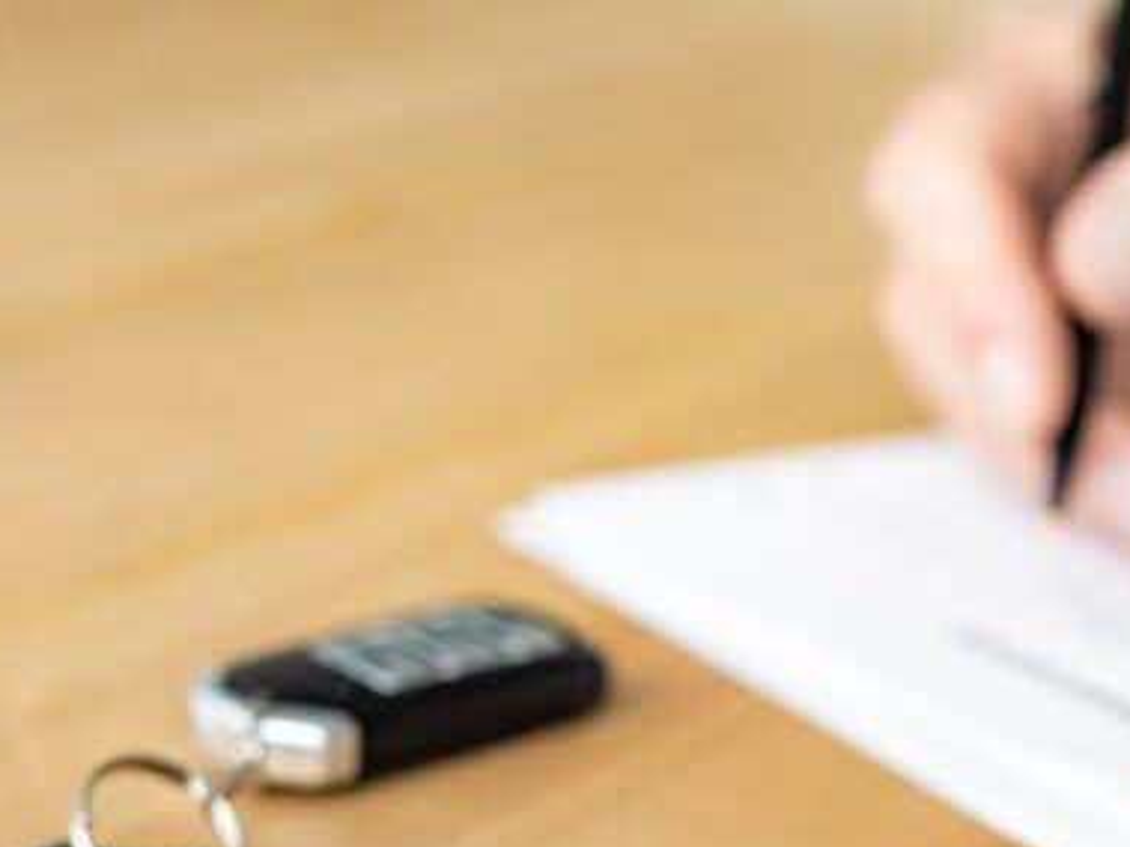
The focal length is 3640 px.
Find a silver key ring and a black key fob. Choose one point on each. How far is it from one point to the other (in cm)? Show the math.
Silver key ring: pixel (183, 782), depth ~ 52.7 cm
Black key fob: pixel (392, 696), depth ~ 53.2 cm
Difference in the image plane ~ 3.2 cm
Depth difference = 53.2 - 52.7 = 0.5 cm
Distance = sqrt(difference in the image plane**2 + depth difference**2) = sqrt(3.2**2 + 0.5**2) = 3.2 cm
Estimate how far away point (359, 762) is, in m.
0.528
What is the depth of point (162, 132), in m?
0.781
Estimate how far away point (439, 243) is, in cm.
73.4
